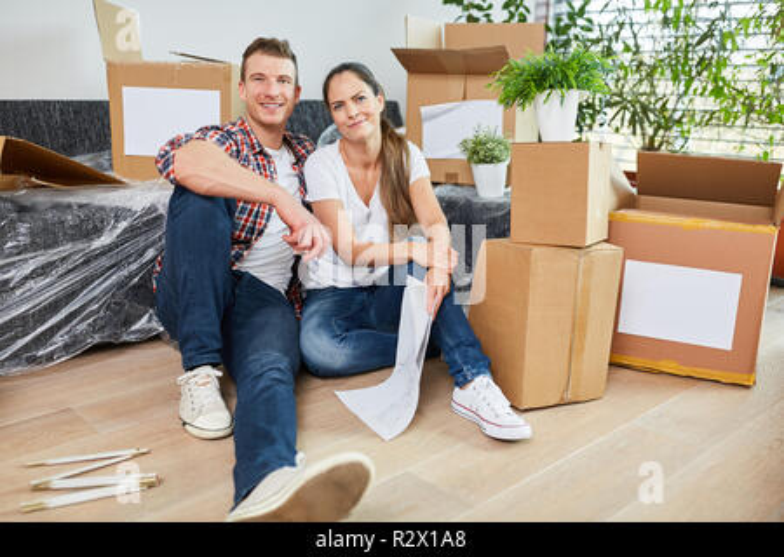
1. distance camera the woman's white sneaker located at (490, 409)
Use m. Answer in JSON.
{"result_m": 2.40}
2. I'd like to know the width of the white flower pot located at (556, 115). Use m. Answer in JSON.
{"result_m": 0.11}
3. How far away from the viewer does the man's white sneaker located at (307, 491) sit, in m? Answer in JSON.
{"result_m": 1.92}
